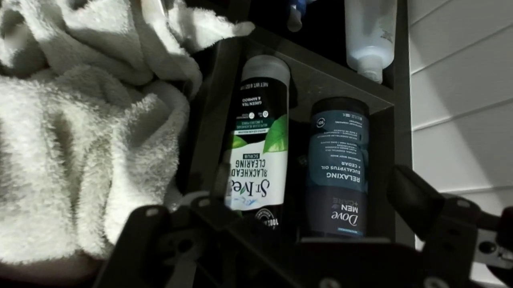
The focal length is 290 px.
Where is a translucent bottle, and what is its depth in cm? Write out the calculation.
Location: (371, 14)
Opposite edges: (346, 41), (394, 41)
Span in the image = 394 - 346 = 48 px
Physical span ≈ 5.1 cm
Distance from the camera = focal length × physical span / span in the image = 290 × 5.1 / 48 = 30.8 cm
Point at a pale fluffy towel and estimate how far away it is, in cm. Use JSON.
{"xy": [91, 130], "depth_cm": 16.6}
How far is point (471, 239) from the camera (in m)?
0.089
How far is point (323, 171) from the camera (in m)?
0.295
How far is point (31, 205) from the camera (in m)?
0.150
